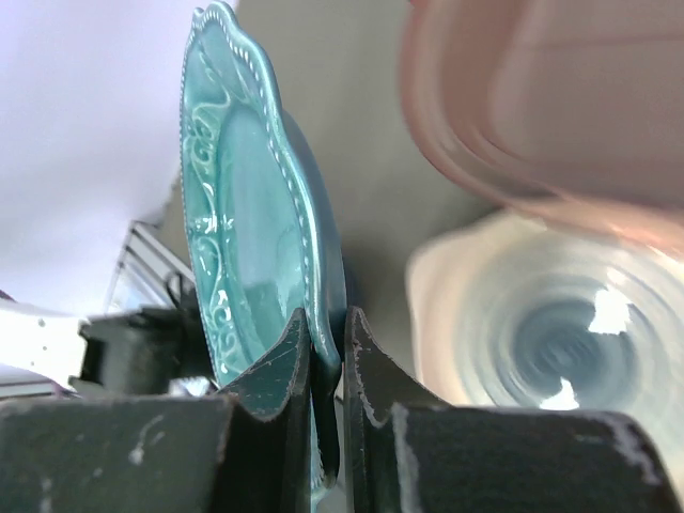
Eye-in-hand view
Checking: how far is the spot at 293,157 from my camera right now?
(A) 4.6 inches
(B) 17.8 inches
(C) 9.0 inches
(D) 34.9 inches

A

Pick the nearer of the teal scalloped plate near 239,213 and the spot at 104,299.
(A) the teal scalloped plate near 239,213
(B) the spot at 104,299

A

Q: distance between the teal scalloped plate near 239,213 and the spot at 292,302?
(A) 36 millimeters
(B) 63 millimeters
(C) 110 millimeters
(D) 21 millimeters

B

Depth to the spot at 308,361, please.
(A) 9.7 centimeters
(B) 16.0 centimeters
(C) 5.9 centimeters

A

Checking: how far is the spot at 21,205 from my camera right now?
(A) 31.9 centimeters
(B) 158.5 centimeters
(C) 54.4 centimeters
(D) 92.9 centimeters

C

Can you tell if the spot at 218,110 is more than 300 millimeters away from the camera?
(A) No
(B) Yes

A

